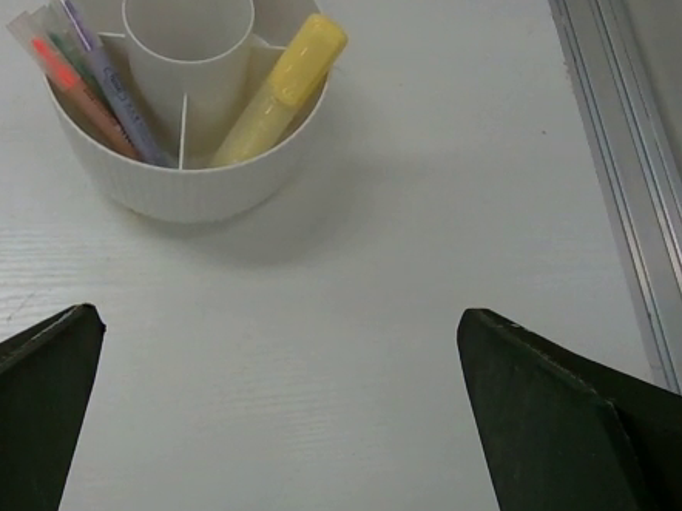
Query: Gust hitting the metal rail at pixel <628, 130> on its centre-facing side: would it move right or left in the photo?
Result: Right.
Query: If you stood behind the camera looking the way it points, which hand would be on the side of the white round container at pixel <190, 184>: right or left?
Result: Left.
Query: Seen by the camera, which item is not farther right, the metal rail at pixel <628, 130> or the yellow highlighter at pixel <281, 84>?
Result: The yellow highlighter.
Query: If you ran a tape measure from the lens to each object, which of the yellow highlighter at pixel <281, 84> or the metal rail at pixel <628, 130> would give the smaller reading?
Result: The yellow highlighter.
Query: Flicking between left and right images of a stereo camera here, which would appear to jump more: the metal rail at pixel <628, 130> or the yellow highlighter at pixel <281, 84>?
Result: The yellow highlighter.
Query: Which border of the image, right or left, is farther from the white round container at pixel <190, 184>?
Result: Right.
